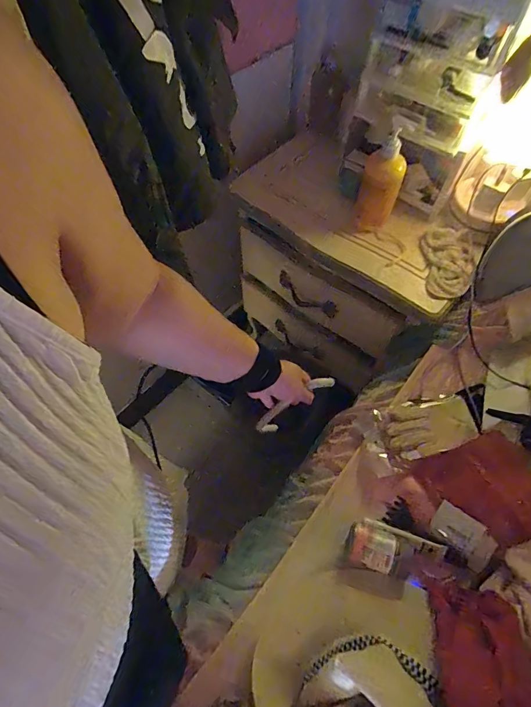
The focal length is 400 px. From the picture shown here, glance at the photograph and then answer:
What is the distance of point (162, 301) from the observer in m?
0.36

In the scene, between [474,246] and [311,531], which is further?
[474,246]

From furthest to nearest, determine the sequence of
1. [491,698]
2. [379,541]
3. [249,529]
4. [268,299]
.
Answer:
[268,299] → [249,529] → [379,541] → [491,698]

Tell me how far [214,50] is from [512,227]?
550 millimetres

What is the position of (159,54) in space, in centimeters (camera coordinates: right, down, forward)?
(-11.3, -31.9, 42.4)

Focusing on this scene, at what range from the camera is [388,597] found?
21.47 inches

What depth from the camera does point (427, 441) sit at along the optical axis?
25.23 inches

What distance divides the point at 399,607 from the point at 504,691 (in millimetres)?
130

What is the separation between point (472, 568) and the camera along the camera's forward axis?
569 mm

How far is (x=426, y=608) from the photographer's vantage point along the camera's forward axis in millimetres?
528

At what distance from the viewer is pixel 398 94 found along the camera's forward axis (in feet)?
2.27

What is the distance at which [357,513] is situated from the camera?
623 millimetres

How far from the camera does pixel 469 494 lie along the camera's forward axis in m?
0.60

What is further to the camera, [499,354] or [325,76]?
[325,76]

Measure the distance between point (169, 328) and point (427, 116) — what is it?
2.028 feet

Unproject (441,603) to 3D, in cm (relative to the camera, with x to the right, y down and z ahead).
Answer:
(23.3, 33.2, 52.7)

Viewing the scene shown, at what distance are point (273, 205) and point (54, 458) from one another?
0.78m

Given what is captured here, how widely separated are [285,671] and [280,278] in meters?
0.73

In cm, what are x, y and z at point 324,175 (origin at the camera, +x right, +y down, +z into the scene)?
(12.7, -38.5, 86.0)

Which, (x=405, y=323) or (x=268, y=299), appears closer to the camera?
(x=405, y=323)

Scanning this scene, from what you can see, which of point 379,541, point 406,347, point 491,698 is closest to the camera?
point 491,698

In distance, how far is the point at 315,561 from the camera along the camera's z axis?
1.946 feet

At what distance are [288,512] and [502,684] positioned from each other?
0.32 m
